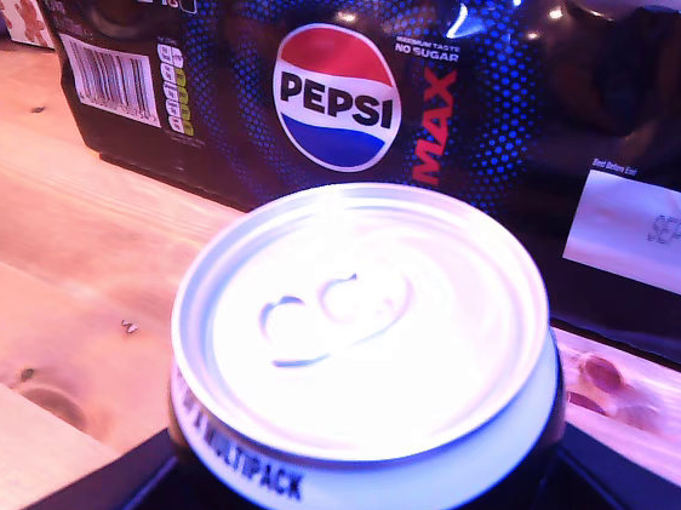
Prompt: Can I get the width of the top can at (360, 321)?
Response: 53mm

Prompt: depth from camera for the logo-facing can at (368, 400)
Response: 70mm

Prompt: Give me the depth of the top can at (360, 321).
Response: 80mm

